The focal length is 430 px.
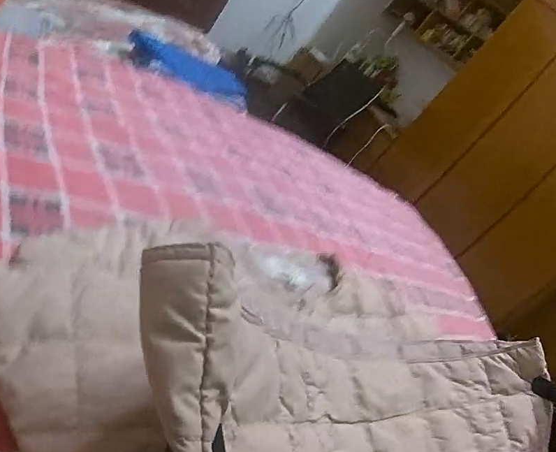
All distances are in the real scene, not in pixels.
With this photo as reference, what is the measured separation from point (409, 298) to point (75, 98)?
549 millimetres

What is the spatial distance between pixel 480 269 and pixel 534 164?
1.892 feet

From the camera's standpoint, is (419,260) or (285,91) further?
(285,91)

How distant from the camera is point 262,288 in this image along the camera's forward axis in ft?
1.259

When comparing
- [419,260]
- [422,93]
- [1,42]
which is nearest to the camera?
[1,42]

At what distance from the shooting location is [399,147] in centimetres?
235.8

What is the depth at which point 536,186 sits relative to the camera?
68.21 inches

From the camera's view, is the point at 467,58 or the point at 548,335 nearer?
the point at 548,335

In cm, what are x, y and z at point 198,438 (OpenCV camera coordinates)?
(-1.9, 5.3, 9.7)

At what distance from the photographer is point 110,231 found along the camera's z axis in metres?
0.311

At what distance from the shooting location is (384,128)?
246.0cm

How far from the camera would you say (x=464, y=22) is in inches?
104.43

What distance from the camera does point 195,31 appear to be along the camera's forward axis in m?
2.541

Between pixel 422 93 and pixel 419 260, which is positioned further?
pixel 422 93

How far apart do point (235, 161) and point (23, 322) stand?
1.385ft

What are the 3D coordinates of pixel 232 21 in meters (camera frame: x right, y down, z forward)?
(-0.255, -1.503, 2.858)

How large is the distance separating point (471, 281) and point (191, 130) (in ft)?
5.577

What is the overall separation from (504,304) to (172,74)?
5.552 ft

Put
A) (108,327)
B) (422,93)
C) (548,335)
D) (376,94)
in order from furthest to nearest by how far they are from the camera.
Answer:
(422,93), (376,94), (548,335), (108,327)

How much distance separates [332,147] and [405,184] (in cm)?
60.6

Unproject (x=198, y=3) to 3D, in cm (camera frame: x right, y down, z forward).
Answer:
(-45.0, -154.5, 261.0)

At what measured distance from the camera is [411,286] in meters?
0.688

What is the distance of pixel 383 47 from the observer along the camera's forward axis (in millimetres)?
3209
